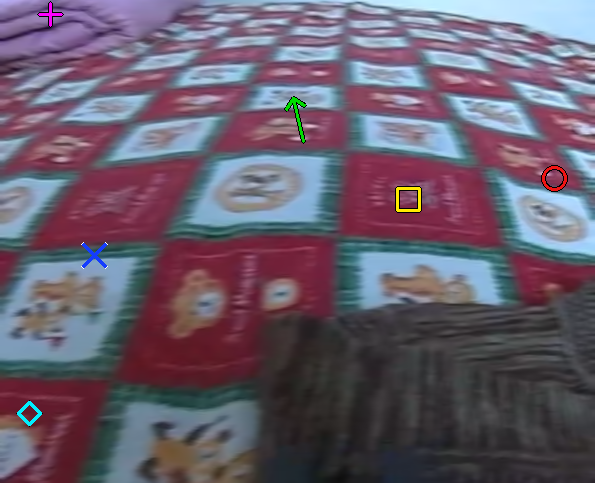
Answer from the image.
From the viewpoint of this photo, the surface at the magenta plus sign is 67.9 cm away.
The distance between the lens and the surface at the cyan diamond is 17.9 cm.
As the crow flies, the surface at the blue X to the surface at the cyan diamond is 10.7 cm.
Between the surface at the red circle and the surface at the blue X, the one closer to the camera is the surface at the blue X.
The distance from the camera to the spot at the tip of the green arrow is 46.0 cm.
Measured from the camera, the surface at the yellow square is 29.6 cm away.
